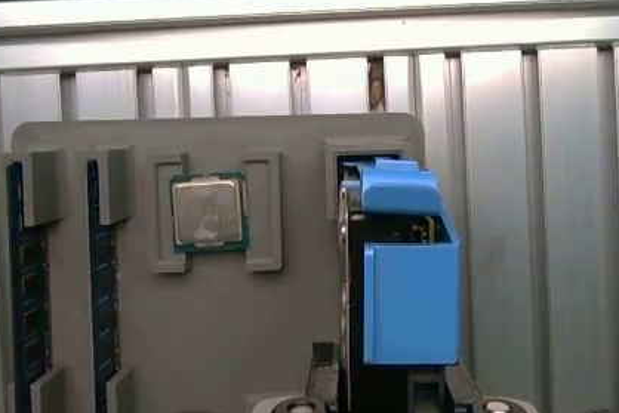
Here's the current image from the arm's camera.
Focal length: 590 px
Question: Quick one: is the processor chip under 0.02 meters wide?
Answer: Nope.

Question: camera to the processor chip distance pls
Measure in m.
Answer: The processor chip sits about 0.282 meters away.

